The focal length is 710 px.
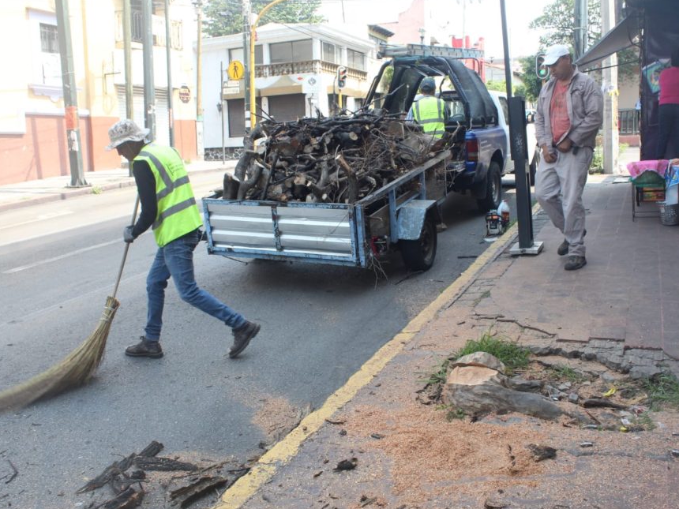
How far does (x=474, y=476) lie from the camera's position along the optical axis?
3257mm

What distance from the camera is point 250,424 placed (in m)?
4.20

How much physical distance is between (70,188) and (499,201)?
41.9ft

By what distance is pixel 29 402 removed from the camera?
459 cm

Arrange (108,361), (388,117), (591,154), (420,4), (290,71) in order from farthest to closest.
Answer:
(420,4), (290,71), (388,117), (591,154), (108,361)

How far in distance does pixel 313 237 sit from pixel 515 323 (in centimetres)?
223

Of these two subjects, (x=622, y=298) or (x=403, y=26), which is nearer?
(x=622, y=298)

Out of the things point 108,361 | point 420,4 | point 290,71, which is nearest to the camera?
point 108,361

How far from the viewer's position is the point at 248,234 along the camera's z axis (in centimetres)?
706

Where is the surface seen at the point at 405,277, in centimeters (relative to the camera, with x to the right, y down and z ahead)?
(70, 24, 749)

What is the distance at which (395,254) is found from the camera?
340 inches

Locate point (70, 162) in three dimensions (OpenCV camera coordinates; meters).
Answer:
(-7.19, -2.45, 19.25)

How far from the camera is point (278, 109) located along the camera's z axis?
133ft

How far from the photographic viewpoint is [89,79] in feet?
82.3

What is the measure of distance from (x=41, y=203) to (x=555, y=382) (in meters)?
16.0

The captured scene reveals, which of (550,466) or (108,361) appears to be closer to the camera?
(550,466)

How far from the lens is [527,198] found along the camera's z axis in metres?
7.30

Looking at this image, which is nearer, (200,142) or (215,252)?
(215,252)

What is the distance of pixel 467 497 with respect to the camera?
3.08m

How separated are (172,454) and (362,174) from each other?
3.80 metres

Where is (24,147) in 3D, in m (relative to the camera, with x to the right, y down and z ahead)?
(-9.59, -3.24, 21.91)

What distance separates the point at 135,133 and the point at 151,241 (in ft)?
16.5

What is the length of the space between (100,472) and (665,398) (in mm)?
3014
